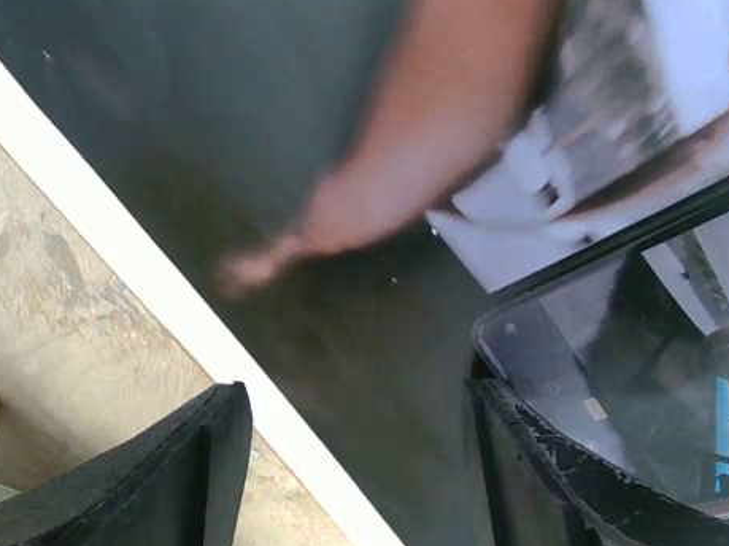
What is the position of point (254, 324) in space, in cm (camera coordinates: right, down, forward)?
(-2.7, 1.3, 17.0)

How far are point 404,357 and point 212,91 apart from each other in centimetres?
7.0

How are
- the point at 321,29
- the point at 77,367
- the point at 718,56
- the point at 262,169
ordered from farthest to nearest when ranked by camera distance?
the point at 77,367 > the point at 262,169 > the point at 321,29 > the point at 718,56

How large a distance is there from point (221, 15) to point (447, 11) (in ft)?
0.14

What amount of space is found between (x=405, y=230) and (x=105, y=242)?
0.271 feet

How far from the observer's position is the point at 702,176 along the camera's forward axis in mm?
108

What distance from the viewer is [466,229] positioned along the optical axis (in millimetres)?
131

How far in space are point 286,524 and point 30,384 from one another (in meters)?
0.10

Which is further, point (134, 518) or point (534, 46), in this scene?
point (534, 46)

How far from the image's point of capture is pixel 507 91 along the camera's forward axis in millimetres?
113

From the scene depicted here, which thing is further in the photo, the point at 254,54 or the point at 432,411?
the point at 432,411

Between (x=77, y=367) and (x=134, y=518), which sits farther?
(x=77, y=367)

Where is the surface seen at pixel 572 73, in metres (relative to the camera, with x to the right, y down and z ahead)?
(0.033, -0.032, 0.107)

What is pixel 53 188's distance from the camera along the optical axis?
171 mm

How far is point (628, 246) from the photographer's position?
0.12 meters

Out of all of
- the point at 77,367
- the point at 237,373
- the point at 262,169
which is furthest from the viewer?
the point at 77,367

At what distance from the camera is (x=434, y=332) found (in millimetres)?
148

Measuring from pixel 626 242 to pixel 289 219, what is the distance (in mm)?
68

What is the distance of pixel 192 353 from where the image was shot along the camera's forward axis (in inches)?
7.29

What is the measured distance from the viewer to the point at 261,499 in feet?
0.70

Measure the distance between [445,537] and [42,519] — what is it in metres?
0.13

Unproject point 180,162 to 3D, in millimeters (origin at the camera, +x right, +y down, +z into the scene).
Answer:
(-40, -24, 150)

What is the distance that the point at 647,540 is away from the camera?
64 millimetres
